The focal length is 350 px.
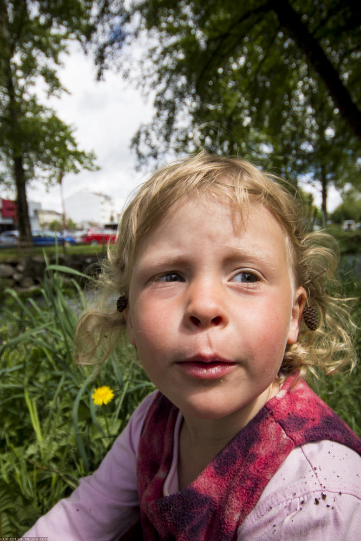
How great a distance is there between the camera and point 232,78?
705 cm

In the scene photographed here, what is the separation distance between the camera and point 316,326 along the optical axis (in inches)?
45.4

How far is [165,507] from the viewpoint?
96 cm

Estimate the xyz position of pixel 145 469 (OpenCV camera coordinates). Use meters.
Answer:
(-0.12, 0.65, 1.15)

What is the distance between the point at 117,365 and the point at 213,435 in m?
0.85

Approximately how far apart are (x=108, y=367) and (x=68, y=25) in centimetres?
859

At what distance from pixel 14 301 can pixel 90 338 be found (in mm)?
2717

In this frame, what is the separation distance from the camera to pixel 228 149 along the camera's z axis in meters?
4.54

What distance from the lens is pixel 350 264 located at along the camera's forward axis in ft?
7.88

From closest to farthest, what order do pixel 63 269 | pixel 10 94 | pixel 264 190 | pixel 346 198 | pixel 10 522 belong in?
pixel 264 190 → pixel 10 522 → pixel 63 269 → pixel 10 94 → pixel 346 198

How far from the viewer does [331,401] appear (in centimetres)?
158

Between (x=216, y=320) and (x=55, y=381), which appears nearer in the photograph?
(x=216, y=320)

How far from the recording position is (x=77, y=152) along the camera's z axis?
1692 centimetres

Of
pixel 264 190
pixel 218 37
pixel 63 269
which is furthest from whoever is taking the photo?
pixel 218 37

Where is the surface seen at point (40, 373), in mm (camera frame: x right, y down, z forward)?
(-755, 552, 1883)

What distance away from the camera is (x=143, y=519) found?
110cm

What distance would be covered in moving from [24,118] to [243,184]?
16.8m

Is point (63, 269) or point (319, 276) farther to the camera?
point (63, 269)

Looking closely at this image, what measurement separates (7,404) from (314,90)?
24.5ft

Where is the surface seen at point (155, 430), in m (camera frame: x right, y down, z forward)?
(-0.09, 0.56, 1.22)

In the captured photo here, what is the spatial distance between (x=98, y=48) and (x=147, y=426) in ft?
23.1

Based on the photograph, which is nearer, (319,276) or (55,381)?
(319,276)

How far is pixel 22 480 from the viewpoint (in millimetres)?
1416
